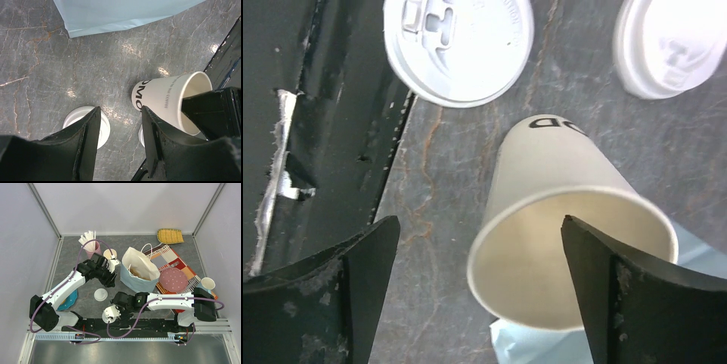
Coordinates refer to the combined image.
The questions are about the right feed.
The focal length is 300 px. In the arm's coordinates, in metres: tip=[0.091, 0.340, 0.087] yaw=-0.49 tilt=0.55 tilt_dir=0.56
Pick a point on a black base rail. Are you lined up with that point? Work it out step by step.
Black base rail: pixel (311, 114)
Where the gripper would land: (449, 172)
Offset right in the picture ≈ -0.081 m
Offset up in the picture ≈ 0.048 m
Picture right, in the arm's axes = (cos(yaw), sin(yaw)) = (cos(-0.49), sin(-0.49)) = (0.882, -0.471)
Picture up, in the arm's axes = (-sin(yaw), cos(yaw)) = (0.471, 0.882)
Move = offset right × picture right + offset up × picture up = -0.081 × (0.882, -0.471) + 0.048 × (0.471, 0.882) = (-0.049, 0.080) m
Goal = tip + move = (0.091, 0.340) + (-0.049, 0.080) = (0.042, 0.420) m
Length of the move = √((-0.049)² + 0.080²) = 0.094 m
Lined up (within 0.02 m)? 0.094 ≥ 0.02, so no
